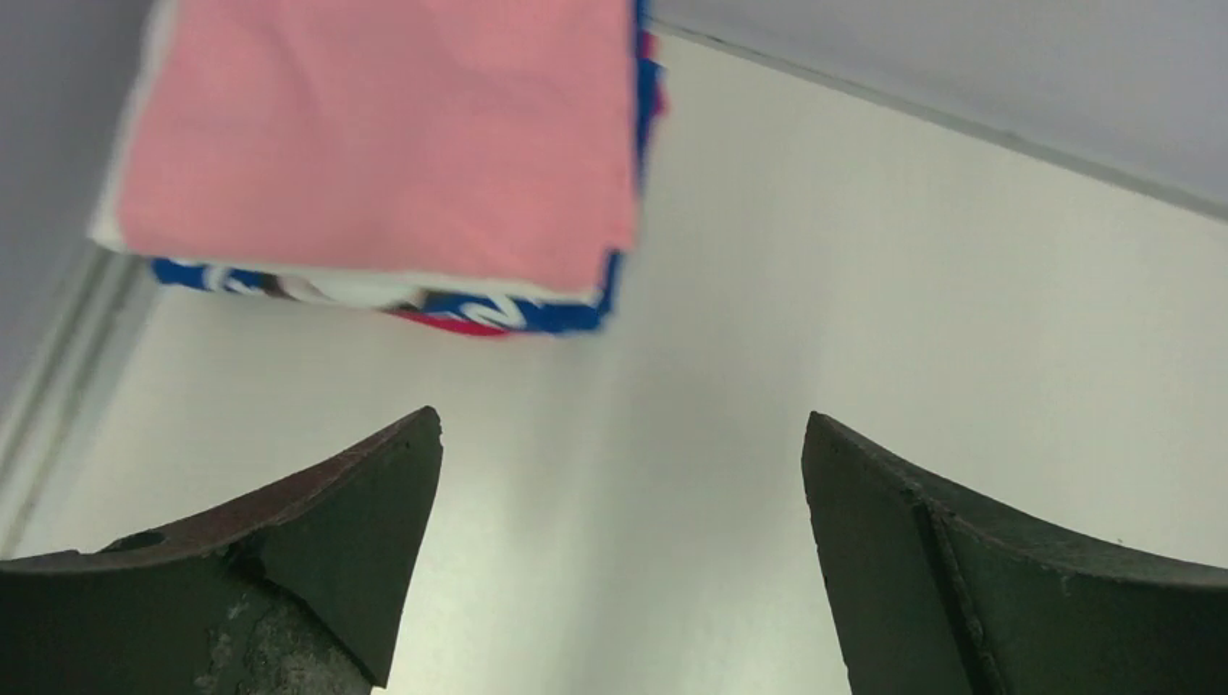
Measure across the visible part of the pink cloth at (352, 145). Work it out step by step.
Physical size: about 23.8 cm
Endpoints: (132, 145), (632, 145)
Size in pixels = 632 - 132 = 500 px
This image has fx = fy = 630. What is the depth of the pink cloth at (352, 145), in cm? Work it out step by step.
Distance = focal length * physical size / size in pixels = 630 * 23.8 / 500 = 30.0 cm
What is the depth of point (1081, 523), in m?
0.39
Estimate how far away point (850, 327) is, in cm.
39.6
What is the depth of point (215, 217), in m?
0.29
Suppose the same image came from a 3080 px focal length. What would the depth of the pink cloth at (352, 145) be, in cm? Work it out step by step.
Distance = focal length * physical size / size in pixels = 3080 * 23.8 / 500 = 146.6 cm
